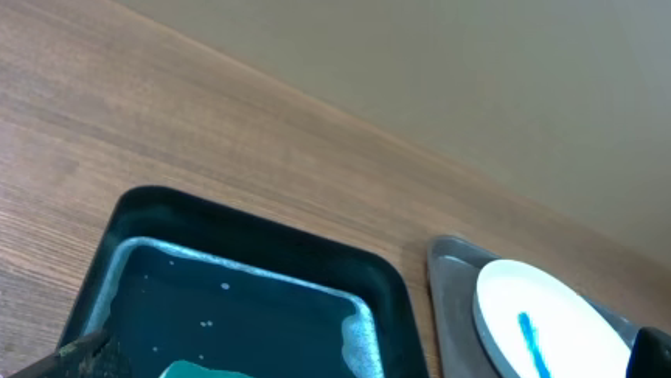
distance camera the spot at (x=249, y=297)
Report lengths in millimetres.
319 millimetres
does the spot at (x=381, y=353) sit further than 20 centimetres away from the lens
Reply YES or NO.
YES
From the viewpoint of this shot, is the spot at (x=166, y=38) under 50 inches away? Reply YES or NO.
YES
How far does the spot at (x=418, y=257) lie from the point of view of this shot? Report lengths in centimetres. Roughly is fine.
46 centimetres
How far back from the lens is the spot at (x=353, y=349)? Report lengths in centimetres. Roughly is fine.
32 centimetres
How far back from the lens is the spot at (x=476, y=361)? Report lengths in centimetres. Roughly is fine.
38 centimetres
